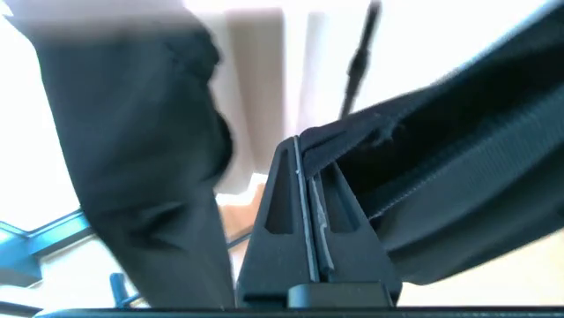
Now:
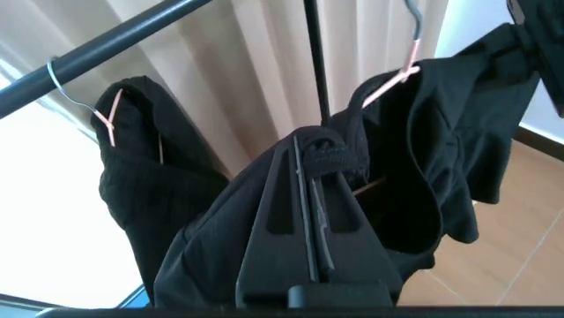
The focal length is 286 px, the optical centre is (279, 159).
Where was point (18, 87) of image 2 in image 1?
out of view
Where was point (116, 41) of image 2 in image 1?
out of view
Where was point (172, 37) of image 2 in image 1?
out of view
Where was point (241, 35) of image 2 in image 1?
out of view
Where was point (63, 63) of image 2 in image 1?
out of view
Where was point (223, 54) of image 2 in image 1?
out of view
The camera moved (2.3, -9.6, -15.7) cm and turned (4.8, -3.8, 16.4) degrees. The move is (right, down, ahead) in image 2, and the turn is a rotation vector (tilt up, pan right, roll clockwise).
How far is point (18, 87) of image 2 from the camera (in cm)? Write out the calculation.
Match in image 1: out of view, so can't triangulate
Depth by eye ≈ 30.8 cm
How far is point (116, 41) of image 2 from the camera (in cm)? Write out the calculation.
Match in image 1: out of view, so can't triangulate
Depth by eye ≈ 34.2 cm
